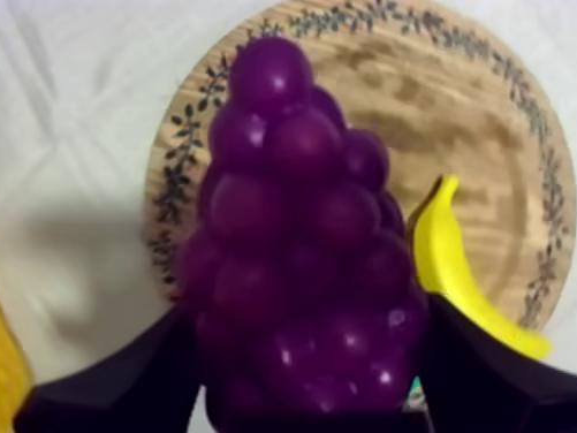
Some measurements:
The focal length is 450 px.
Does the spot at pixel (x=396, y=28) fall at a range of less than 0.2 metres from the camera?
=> No.
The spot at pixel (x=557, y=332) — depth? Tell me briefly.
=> Close to 0.314 metres.
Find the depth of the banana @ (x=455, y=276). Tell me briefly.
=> 0.273 metres or so.
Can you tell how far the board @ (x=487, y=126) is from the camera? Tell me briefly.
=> Around 0.307 metres.
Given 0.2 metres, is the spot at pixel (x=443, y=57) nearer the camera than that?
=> No.
